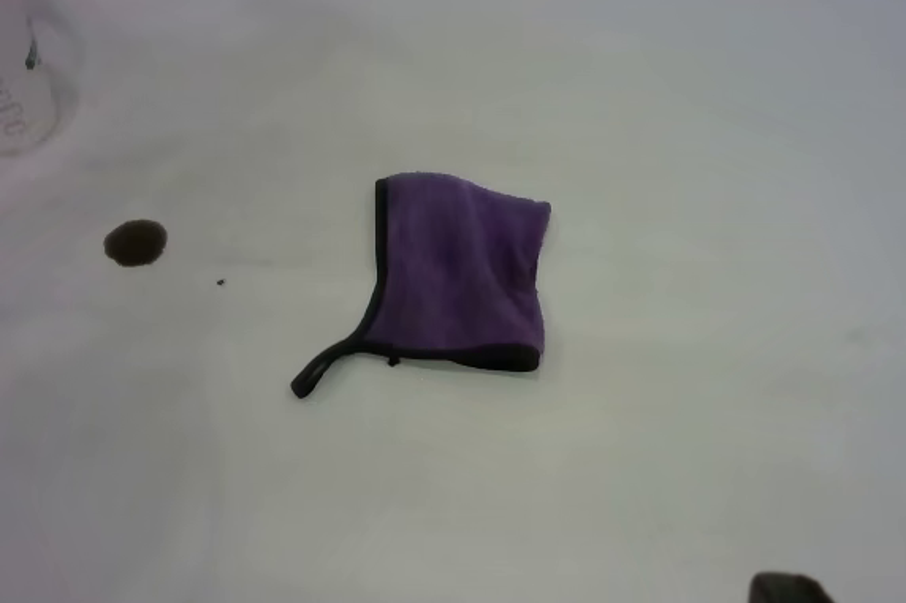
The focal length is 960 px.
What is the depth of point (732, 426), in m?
0.531
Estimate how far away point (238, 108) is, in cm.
64.7
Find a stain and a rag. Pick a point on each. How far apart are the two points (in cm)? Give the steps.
Stain: pixel (135, 244), depth ~ 58.5 cm
Rag: pixel (461, 274), depth ~ 56.9 cm
Difference in the image plane ~ 19.8 cm
Depth difference = 58.5 - 56.9 = 1.6 cm
Straight-line distance = sqrt(difference in the image plane**2 + depth difference**2) = sqrt(19.8**2 + 1.6**2) = 19.9 cm
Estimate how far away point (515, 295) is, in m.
0.561
